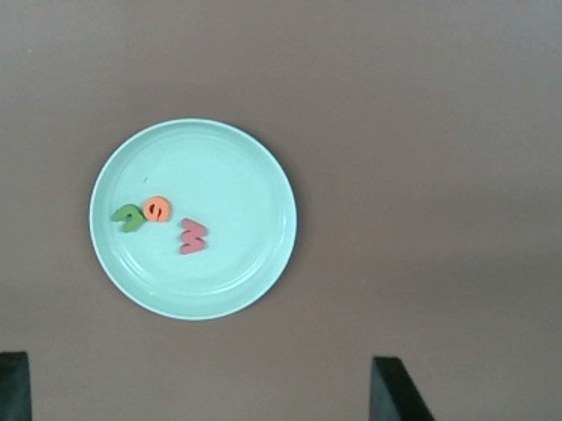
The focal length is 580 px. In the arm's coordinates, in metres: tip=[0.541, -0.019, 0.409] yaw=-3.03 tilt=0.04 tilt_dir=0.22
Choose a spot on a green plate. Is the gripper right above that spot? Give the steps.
Green plate: at (240, 173)
Where the gripper would land: (243, 169)
Gap right in the image ~ -0.003 m
Gap up in the image ~ -0.004 m
Image right, in the arm's axes = (cos(yaw), sin(yaw)) = (cos(-3.03), sin(-3.03)) = (-0.994, -0.111)
Image up, in the arm's axes = (-sin(yaw), cos(yaw)) = (0.111, -0.994)
Move = gap right * image right + gap up * image up = -0.003 * (-0.994, -0.111) + (-0.004) * (0.111, -0.994) = (0.003, 0.004) m
Goal = tip + move = (0.541, -0.019) + (0.003, 0.004) = (0.544, -0.015) m
Length of the move = sqrt(0.003**2 + 0.004**2) = 0.005 m
Lined up (within 0.02 m)? 0.005 < 0.02, so yes
